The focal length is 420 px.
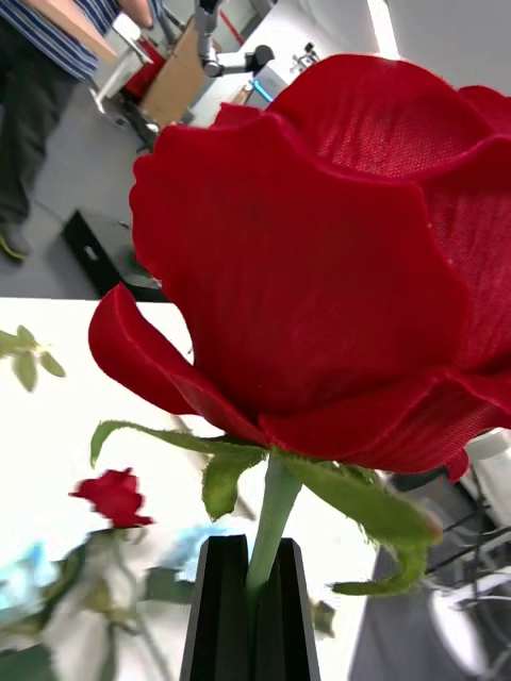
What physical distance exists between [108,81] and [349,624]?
480.3 cm

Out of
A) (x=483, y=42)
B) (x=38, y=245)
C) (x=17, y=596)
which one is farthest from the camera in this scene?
(x=483, y=42)

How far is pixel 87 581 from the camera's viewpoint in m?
0.42

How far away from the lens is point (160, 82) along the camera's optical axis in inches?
190.10

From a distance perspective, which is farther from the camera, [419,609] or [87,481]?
[419,609]

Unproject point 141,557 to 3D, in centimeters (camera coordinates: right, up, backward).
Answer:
(-13.1, -25.3, -48.5)

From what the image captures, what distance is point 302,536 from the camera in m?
0.71

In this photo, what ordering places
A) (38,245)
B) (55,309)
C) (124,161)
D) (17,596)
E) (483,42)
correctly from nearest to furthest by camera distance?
(17,596)
(55,309)
(38,245)
(483,42)
(124,161)

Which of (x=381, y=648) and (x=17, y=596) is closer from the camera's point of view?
(x=17, y=596)

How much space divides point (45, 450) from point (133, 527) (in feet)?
0.46

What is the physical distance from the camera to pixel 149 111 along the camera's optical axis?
5021mm

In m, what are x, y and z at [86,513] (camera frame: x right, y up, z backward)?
(-0.149, -0.155, -0.370)

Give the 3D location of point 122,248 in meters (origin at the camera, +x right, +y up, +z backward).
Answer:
(-0.744, 0.529, -2.381)

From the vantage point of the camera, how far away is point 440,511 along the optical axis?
3.76 metres

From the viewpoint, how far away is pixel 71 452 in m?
0.51

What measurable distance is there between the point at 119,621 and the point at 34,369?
32.3 centimetres

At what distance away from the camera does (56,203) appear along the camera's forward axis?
2.58 m

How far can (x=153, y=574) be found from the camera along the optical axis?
45.6 centimetres

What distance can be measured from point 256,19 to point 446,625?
224.53 inches

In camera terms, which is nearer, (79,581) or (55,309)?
(79,581)

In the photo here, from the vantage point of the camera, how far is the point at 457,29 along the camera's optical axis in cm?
318.2

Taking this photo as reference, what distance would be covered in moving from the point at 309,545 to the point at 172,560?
24.6cm

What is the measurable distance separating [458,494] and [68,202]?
4.73m
